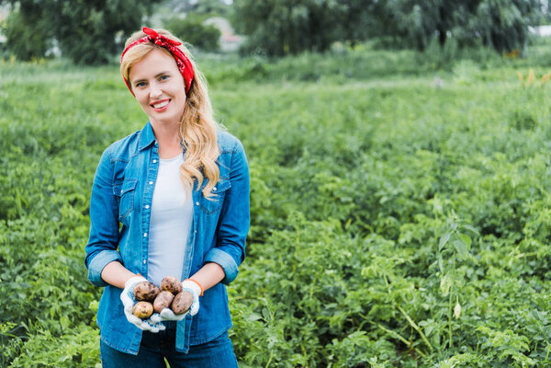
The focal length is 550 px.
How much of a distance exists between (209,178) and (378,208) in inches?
143

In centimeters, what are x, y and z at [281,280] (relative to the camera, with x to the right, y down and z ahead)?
(4, 67, 388)

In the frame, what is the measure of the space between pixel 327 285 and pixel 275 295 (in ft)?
1.46

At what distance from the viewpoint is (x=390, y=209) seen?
5.20 meters

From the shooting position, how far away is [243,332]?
2.97m

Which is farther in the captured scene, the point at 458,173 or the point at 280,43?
the point at 280,43

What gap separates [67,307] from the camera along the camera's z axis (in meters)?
3.40

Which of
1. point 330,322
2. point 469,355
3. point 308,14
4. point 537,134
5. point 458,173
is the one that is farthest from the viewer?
point 308,14

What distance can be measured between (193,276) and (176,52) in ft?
2.59

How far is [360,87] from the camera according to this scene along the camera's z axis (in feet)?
58.1

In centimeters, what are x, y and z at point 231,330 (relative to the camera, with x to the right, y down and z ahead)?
(-23, 78, 295)

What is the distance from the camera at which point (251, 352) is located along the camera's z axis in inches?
113

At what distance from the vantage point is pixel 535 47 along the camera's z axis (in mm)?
27500

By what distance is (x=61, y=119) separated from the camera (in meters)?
8.45

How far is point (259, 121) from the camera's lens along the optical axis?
9805mm

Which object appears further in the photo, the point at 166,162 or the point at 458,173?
the point at 458,173

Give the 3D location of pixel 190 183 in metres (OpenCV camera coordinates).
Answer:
(-0.30, 0.00, 1.93)

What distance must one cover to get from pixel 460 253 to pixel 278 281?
1.42 m

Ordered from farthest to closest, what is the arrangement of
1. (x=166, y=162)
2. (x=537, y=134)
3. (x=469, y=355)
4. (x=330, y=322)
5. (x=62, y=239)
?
(x=537, y=134) > (x=62, y=239) > (x=330, y=322) > (x=469, y=355) > (x=166, y=162)

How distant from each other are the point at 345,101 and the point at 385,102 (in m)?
0.88

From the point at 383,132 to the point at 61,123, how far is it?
4808 millimetres

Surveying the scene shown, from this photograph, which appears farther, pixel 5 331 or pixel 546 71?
pixel 546 71

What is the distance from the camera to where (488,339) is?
2.71m
